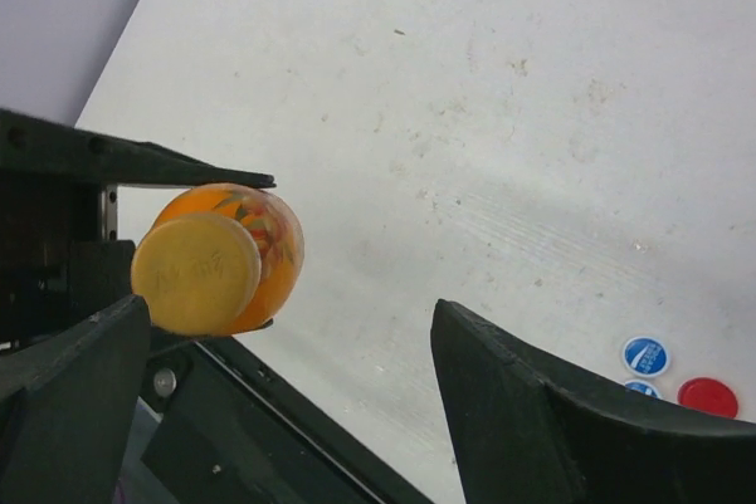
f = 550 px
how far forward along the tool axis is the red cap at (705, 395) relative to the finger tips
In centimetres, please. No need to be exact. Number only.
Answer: 7
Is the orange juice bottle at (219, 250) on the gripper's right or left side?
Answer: left
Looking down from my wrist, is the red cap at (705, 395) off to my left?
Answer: No
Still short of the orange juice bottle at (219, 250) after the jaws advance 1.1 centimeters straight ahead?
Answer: Yes
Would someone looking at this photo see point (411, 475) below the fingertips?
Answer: Yes
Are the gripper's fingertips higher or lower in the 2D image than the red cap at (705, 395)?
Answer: Higher
